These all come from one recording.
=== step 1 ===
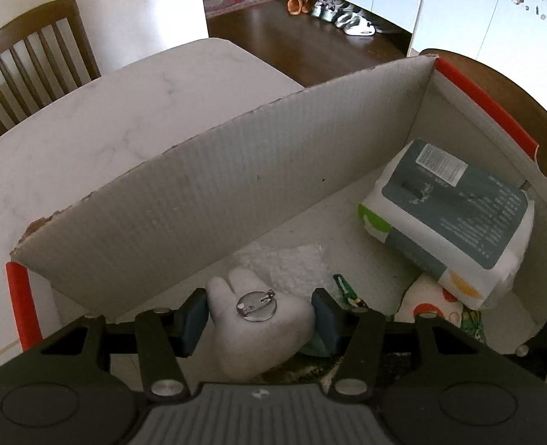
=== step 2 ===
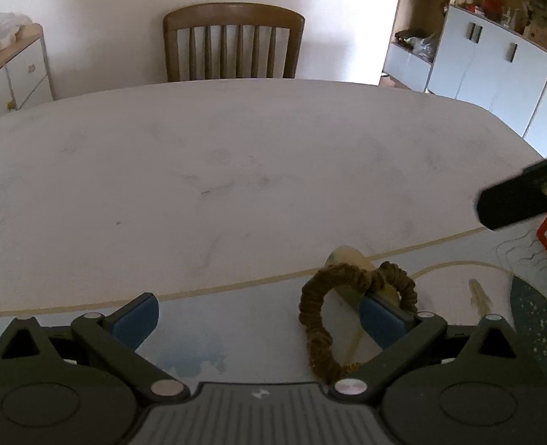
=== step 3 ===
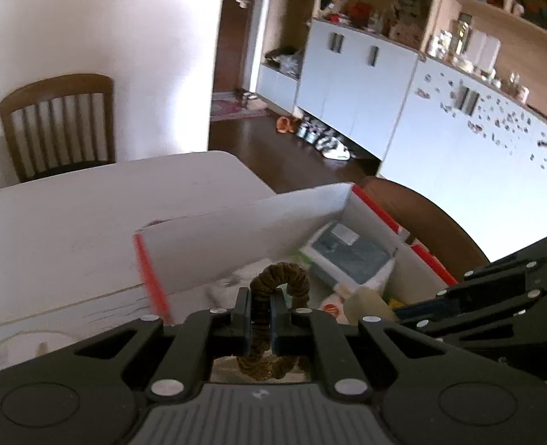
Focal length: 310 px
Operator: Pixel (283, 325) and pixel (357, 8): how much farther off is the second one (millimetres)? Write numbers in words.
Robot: One thousand nine hundred forty-eight millimetres
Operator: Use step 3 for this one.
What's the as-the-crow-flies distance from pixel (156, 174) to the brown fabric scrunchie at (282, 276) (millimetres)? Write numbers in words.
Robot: Four hundred forty-four millimetres
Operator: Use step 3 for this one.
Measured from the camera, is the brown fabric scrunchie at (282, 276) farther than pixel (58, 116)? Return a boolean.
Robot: False
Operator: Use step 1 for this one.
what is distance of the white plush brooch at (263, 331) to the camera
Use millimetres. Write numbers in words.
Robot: One hundred twenty-eight millimetres
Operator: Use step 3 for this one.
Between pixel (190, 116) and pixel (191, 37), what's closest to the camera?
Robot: Pixel (191, 37)
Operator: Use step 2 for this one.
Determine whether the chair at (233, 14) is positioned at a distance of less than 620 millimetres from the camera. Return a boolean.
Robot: False
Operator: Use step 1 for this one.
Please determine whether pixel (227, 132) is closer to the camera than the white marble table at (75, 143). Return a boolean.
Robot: True
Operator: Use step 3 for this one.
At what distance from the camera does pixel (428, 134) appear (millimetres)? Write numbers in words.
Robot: One thousand six hundred eighty-two millimetres
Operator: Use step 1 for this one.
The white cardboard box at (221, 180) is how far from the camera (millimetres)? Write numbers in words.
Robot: One hundred fifty-six millimetres
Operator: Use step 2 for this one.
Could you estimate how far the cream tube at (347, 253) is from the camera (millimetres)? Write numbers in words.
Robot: One hundred seventy-three millimetres
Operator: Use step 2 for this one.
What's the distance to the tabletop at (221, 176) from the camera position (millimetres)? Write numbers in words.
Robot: Two hundred forty-two millimetres
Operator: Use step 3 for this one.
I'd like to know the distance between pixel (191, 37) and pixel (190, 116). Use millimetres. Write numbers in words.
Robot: Three hundred sixty-four millimetres
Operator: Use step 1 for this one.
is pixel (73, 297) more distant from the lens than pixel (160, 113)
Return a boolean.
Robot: False
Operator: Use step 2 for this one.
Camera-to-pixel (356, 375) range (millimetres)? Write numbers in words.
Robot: Sixty-five millimetres
